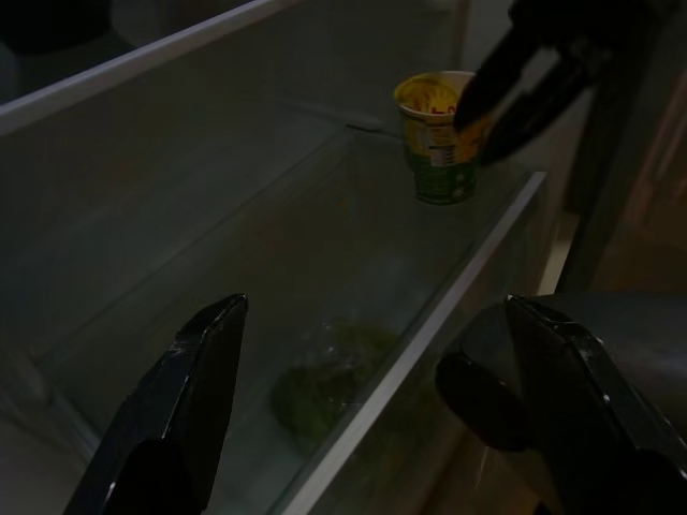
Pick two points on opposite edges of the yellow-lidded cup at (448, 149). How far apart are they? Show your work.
Actual size ≈ 12.3 cm
Edge pixels: (434, 72), (459, 201)
Apparent size = √((459 − 434)² + (201 − 72)²) = 131 px
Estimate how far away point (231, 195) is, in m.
0.47
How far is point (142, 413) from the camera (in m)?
0.07
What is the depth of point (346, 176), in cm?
54.9
